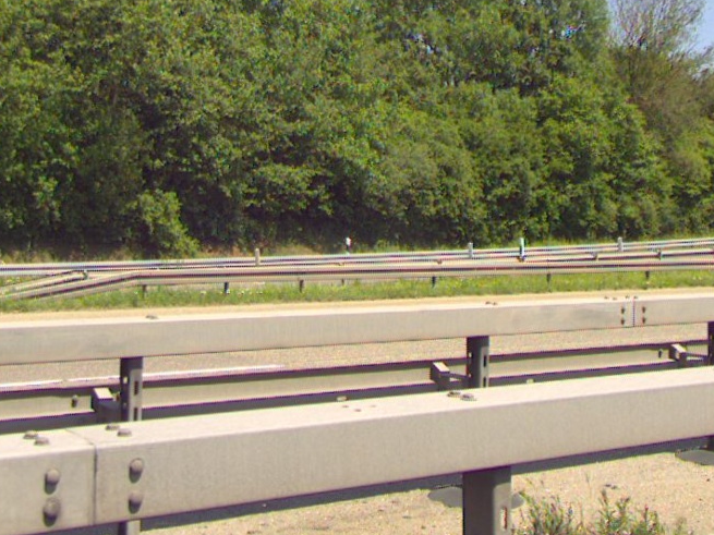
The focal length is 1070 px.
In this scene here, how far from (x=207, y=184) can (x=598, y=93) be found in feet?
88.7

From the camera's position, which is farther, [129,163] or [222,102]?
[222,102]

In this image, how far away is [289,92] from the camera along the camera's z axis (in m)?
41.3

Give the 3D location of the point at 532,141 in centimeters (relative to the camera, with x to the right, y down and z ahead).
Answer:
(825, -582, 5172)

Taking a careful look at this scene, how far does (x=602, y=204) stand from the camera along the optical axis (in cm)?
5666

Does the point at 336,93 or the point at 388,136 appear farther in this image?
the point at 388,136

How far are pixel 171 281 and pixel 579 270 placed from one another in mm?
12596

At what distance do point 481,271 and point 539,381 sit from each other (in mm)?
22387

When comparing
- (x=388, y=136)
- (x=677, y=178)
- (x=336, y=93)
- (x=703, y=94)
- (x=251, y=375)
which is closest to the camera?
(x=251, y=375)

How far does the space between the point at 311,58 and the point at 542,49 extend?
17.2 meters

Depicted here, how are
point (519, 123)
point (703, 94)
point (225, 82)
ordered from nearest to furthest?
point (225, 82)
point (519, 123)
point (703, 94)

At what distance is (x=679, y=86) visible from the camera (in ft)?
204

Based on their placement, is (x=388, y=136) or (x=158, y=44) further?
(x=388, y=136)

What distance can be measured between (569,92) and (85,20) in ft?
86.5

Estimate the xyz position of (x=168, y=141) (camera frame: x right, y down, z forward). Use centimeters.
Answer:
(-667, -428, 3730)

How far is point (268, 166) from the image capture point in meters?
39.9

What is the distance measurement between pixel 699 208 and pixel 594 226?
1011 centimetres

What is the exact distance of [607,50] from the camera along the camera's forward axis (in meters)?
62.3

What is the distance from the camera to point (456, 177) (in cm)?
4784

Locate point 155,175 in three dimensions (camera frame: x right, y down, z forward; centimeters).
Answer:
(-738, -323, 3858)

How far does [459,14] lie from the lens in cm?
5352

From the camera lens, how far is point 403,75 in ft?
172

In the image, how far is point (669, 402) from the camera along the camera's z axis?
8584mm
